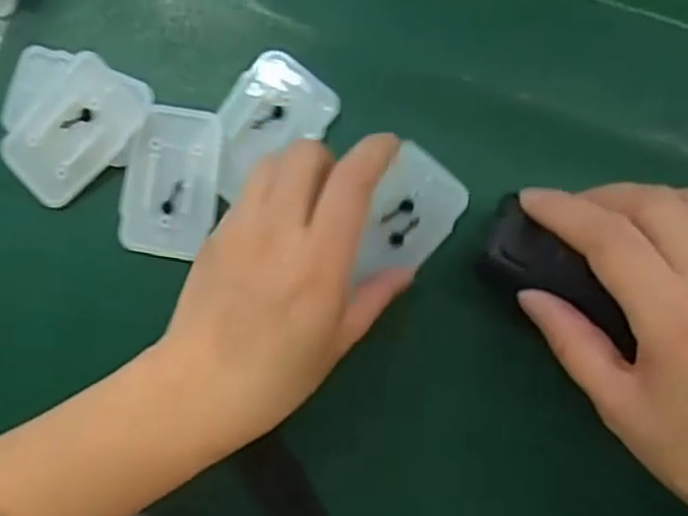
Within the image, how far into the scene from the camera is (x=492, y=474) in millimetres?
358

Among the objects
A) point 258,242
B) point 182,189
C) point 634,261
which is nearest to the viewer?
point 634,261

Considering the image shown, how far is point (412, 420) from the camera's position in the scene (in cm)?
37.7

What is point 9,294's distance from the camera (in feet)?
1.12

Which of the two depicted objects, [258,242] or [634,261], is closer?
[634,261]

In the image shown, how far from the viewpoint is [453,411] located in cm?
37.1

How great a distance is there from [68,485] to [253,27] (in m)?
0.22

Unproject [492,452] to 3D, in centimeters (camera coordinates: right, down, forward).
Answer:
(7.4, 9.8, 36.0)

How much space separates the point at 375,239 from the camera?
33.3cm

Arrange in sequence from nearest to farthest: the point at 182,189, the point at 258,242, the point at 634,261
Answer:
the point at 634,261, the point at 258,242, the point at 182,189

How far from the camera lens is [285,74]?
0.34 m

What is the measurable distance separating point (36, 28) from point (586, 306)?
0.926 ft

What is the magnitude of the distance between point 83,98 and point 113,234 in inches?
2.55

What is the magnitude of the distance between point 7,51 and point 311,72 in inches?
5.87

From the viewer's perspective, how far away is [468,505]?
0.36 metres

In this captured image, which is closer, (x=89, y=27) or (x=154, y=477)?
(x=154, y=477)

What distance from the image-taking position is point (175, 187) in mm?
334

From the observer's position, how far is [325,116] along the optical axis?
13.34 inches

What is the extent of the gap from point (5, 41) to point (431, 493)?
31.2 centimetres

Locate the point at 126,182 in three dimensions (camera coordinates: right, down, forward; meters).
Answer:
(-0.105, -0.036, 0.337)

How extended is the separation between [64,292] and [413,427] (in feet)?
0.64

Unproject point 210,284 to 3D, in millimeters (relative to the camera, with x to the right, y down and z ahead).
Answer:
(-52, 11, 275)
